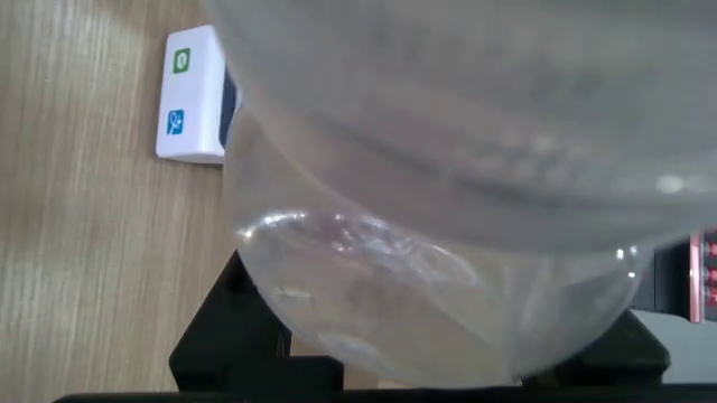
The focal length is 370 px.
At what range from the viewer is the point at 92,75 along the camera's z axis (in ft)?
0.77

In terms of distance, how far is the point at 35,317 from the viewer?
0.21 meters

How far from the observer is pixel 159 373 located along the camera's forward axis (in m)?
0.27

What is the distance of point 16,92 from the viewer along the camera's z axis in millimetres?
204

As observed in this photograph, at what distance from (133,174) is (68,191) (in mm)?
41

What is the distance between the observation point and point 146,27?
263 millimetres

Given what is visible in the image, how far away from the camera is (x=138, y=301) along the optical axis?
10.32 inches

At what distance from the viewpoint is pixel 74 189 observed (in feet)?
0.75

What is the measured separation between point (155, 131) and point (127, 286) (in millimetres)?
113

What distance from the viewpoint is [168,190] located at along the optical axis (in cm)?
28.1

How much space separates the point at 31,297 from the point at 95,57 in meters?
0.15

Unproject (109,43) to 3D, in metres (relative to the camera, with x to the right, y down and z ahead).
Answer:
(-0.167, -0.107, 0.243)

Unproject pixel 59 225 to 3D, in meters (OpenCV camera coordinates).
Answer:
(-0.182, 0.015, 0.222)

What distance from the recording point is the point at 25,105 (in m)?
0.21

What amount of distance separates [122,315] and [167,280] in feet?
0.12

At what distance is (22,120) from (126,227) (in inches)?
3.37

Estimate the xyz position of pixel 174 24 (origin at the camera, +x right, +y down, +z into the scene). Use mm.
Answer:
(-142, -138, 281)

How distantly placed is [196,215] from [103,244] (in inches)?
2.82
